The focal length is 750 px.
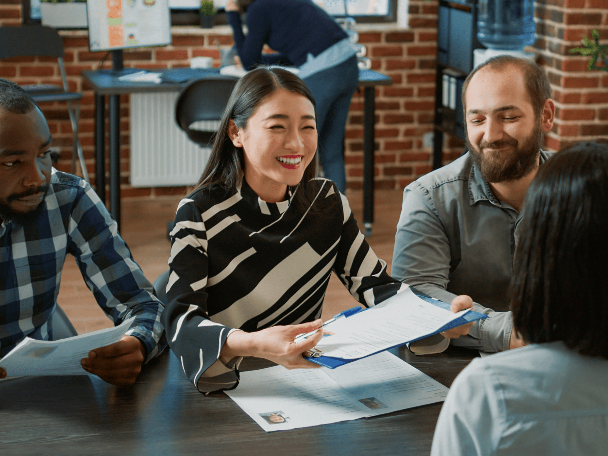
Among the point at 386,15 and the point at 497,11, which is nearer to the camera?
the point at 497,11

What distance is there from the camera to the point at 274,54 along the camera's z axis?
4.13 metres

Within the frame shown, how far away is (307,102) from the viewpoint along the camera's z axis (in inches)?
57.8

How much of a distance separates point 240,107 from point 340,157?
96.8 inches

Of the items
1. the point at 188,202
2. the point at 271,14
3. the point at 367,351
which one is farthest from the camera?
the point at 271,14

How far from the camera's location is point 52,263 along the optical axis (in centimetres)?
151

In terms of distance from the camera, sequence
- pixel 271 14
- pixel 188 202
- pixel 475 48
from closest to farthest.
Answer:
pixel 188 202 < pixel 271 14 < pixel 475 48

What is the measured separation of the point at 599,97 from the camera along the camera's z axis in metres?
3.66

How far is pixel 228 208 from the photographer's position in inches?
57.3

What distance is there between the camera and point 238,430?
1043 millimetres

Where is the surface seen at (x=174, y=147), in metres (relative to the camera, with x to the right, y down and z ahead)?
(-0.81, -0.50, 4.67)

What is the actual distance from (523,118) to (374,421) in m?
0.83

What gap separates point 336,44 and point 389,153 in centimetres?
155

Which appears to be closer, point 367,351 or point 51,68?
point 367,351

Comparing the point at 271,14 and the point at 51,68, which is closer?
the point at 271,14

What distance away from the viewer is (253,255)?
1.46m

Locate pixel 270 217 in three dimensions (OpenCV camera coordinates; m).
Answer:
(-0.07, -0.02, 1.48)

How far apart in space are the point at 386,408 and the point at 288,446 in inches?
7.1

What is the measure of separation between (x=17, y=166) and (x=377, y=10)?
402cm

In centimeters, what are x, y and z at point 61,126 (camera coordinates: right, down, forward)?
(-148, -62, 454)

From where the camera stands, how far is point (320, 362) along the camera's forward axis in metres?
1.11

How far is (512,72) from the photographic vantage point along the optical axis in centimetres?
160

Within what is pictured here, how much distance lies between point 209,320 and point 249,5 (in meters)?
2.62
